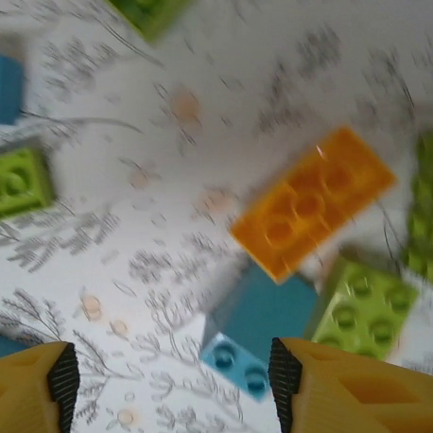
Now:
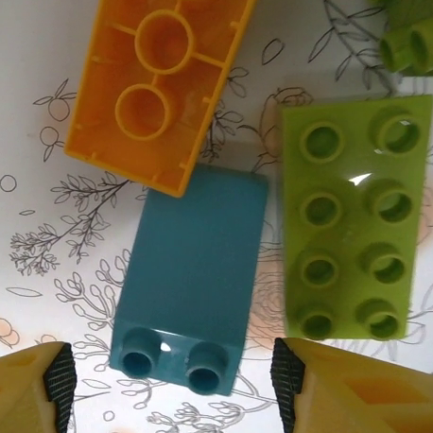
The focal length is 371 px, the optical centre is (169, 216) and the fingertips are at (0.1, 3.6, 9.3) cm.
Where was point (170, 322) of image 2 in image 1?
[251, 347]
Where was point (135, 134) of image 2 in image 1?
[271, 242]
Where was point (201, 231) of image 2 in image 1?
[277, 305]
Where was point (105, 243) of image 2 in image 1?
[198, 282]
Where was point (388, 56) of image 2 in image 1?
[406, 259]
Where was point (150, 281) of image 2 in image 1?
[245, 321]
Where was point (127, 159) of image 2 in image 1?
[259, 251]
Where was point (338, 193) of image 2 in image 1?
[358, 317]
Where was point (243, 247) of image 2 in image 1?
[299, 324]
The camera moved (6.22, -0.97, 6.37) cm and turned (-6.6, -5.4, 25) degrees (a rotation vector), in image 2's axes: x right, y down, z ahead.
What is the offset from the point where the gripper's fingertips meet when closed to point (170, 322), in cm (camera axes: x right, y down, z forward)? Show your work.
Match in image 1: (251, 347)
Lens distortion: small
Without the rotation = (251, 347) rotated by (6.6, 5.4, -25) degrees = (324, 251)
Disparity in x = 324 - 170 = 154 px
Pixels from centre = 324 - 169 = 155 px
Depth = (focal length × move right - pixels from centre × move ahead) / disparity = (371 × 6.22 - 155 × 6.37) / 154 = (2307.62 - 987.35) / 154 = 1320.27 / 154 = 8.6 cm
Right of the camera = (x - centre x) × depth / focal length = (170 - 169) × 8.6 / 371 = 0.0 cm
Down from the camera = (y - centre y) × depth / focal length = (322 - 216) × 8.6 / 371 = 2.5 cm
From the fingertips = (right, down, depth) - fingertips = (0.0, 2.5, 8.6) - (0.1, 3.6, 9.3) = (-0.1, -1.1, -0.7) cm
Is that point where the fingertips would close? maybe
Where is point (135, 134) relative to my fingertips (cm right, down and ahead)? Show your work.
Match in image 1: (271, 242)
Lens distortion: small
Without the rotation = (271, 242) rotated by (6.6, 5.4, -25) degrees = (301, 146)
Disparity in x = 301 - 135 = 166 px
Pixels from centre = 301 - 169 = 132 px
Depth = (focal length × move right - pixels from centre × move ahead) / disparity = (371 × 6.22 - 132 × 6.37) / 166 = (2307.62 - 840.84) / 166 = 1466.78 / 166 = 8.8 cm
Right of the camera = (x - centre x) × depth / focal length = (135 - 169) × 8.8 / 371 = -0.8 cm
Down from the camera = (y - centre y) × depth / focal length = (134 - 216) × 8.8 / 371 = -1.9 cm
From the fingertips = (right, down, depth) - fingertips = (-0.8, -1.9, 8.8) - (0.1, 3.6, 9.3) = (-0.9, -5.5, -0.5) cm
Is that point where the fingertips would close? no
